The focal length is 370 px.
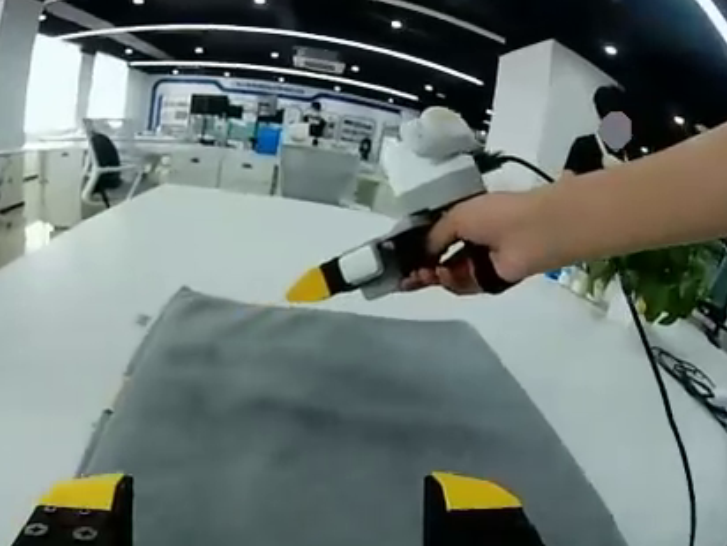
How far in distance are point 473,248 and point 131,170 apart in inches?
102.06

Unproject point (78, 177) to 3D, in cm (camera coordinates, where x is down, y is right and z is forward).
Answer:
(-88.2, -231.7, 239.0)

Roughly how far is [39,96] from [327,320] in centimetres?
550.1

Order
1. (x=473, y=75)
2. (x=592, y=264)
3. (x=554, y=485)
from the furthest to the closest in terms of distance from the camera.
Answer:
1. (x=473, y=75)
2. (x=592, y=264)
3. (x=554, y=485)

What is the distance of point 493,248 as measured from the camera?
24.8cm

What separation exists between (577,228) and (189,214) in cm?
72.0

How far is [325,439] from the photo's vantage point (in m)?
0.234

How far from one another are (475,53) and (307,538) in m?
5.593

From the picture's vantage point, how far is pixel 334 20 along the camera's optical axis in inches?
165.50

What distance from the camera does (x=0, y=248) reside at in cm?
183.4

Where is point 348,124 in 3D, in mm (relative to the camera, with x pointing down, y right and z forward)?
(-2417, -168, 5778)

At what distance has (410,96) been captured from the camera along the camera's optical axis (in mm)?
5791

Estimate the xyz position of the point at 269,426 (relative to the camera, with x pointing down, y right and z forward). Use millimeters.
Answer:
(104, -62, 231)

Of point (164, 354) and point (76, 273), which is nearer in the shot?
point (164, 354)

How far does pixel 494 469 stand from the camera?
9.48 inches

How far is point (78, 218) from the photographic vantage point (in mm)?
2501

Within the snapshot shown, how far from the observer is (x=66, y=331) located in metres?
0.255

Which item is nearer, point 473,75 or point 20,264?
point 20,264

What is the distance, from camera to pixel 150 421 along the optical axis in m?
0.199

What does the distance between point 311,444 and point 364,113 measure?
6.189m

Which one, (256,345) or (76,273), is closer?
(256,345)

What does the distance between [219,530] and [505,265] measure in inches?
9.18

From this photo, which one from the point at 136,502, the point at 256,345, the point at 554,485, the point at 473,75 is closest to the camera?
the point at 136,502
